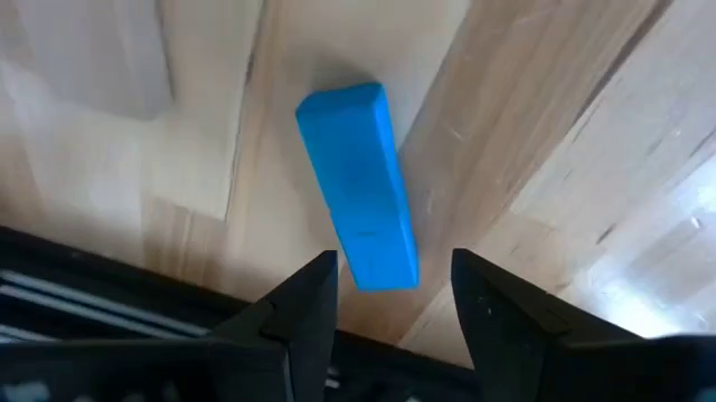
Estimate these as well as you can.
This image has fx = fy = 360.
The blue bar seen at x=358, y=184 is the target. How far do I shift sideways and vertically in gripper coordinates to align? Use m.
Left: 0.013 metres, up: 0.021 metres.
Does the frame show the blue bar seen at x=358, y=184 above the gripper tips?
Yes.
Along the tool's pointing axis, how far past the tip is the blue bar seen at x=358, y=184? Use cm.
1.3 centimetres.
